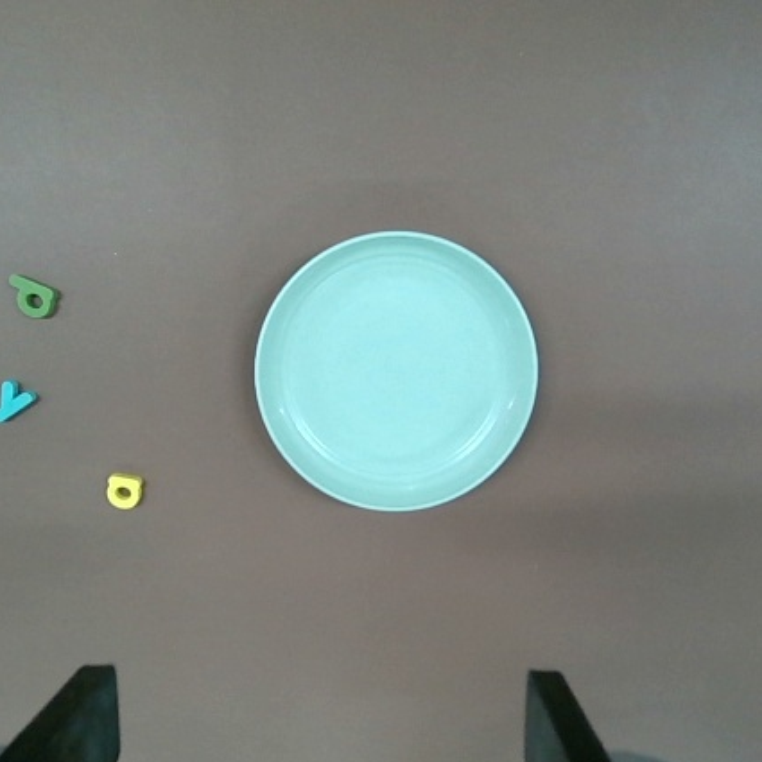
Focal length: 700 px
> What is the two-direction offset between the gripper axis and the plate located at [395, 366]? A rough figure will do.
You'd move 3 centimeters to the right and 7 centimeters up.
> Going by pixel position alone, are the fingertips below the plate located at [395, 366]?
Yes.
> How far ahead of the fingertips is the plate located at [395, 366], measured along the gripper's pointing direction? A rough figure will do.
About 35 centimeters along the axis.
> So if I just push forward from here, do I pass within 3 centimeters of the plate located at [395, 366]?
no
